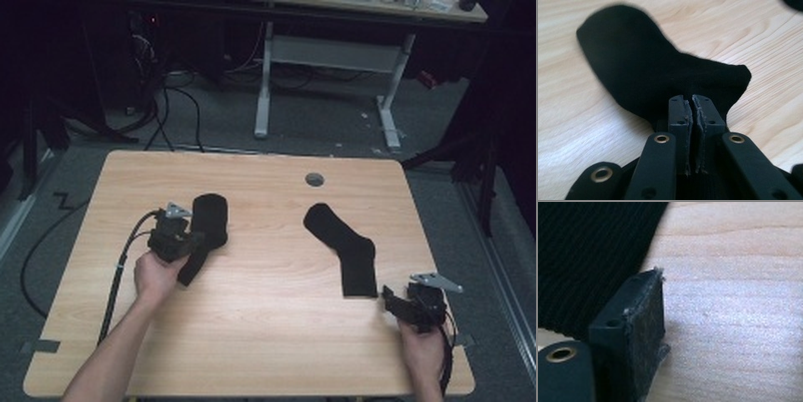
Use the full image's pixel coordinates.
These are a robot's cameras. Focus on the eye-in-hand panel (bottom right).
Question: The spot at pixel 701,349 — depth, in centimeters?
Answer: 10.4

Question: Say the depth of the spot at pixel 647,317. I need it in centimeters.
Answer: 7.7

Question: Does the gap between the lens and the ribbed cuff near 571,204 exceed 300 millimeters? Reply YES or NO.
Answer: NO

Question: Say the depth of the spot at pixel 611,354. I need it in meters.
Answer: 0.066

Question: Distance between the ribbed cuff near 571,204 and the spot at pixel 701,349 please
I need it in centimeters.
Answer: 8.1

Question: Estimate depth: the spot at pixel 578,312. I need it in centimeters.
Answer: 10.9

